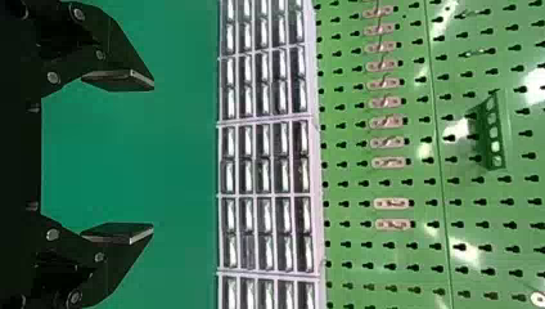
Is the spot at pixel column 283, row 184 set back farther from the camera than the spot at pixel column 81, row 99? Reply YES or NO.
YES
Tell me how far into the scene the spot at pixel column 393, row 104 sits, measured from the camera. [mm] Roughly is fine. Leave out the unit.
691
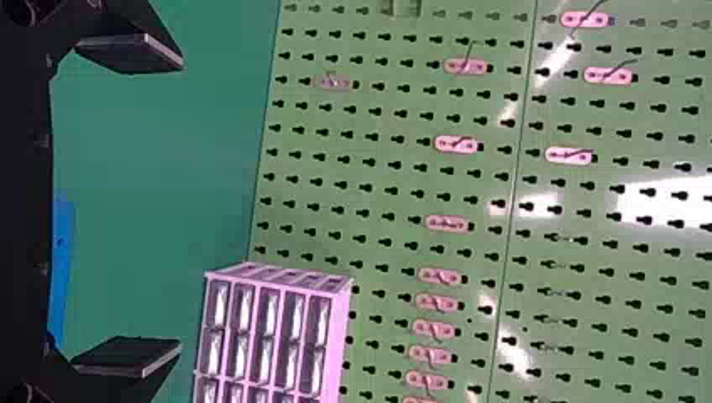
Tell me how far into the scene the spot at pixel column 314, row 326 sits, measured from the camera. [mm] Roughly is fine. Leave out the unit.
565
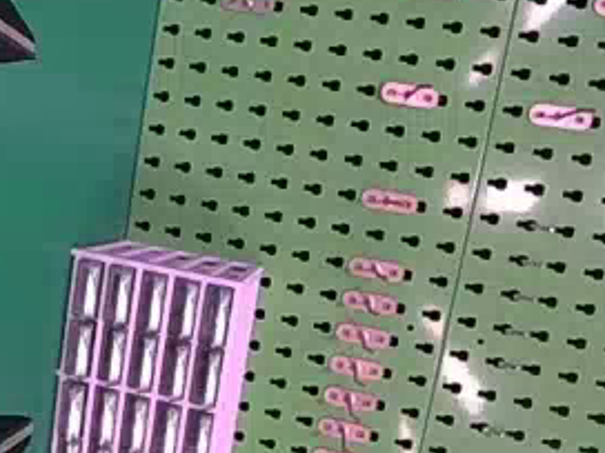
Tell me how far into the scene the spot at pixel column 221, row 74 sits, measured from the camera. [mm] Roughly is fine. Leave out the unit.
703
